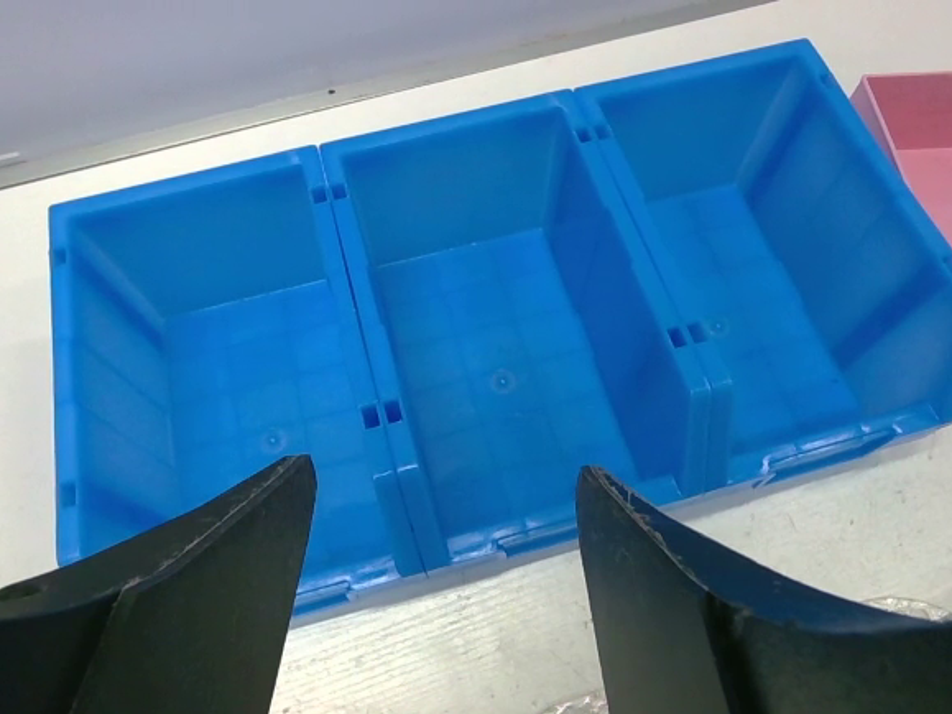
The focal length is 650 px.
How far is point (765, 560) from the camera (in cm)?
37.8
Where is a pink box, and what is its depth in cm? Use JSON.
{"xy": [929, 119], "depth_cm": 46.3}
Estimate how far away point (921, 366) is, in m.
0.352
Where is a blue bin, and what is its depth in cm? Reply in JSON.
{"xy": [209, 354], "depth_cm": 43.8}
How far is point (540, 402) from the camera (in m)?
0.418
